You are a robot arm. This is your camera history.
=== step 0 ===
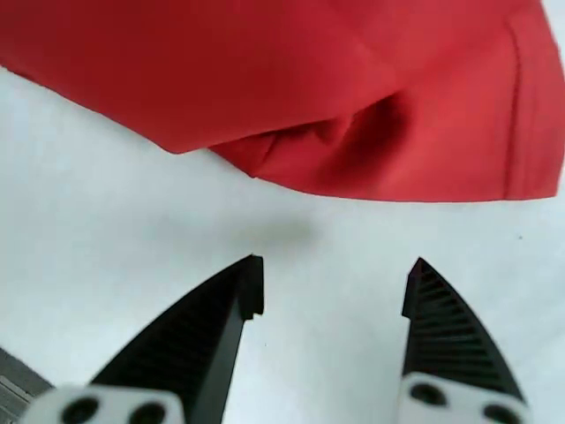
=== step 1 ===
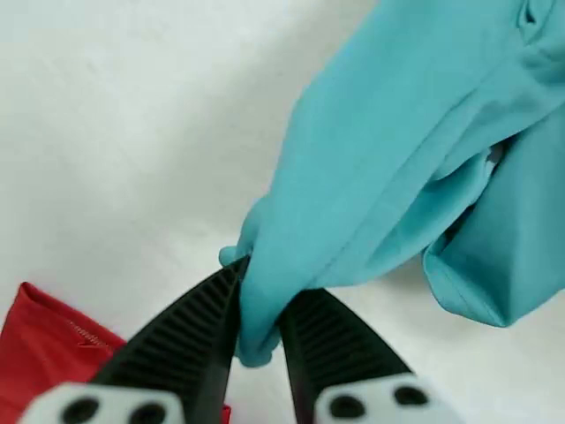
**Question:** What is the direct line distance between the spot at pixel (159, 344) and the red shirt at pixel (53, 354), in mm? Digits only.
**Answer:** 247

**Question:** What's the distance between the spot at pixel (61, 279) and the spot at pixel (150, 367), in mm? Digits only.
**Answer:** 238

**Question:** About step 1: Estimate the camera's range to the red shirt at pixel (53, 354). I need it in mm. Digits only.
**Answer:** 285

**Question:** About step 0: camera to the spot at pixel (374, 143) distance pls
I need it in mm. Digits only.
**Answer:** 124

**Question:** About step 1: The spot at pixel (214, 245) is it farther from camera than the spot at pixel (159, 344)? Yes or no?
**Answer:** Yes

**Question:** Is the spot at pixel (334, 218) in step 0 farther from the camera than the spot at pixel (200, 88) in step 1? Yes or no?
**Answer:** No

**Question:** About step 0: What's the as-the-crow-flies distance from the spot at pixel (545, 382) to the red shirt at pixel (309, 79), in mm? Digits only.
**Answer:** 155

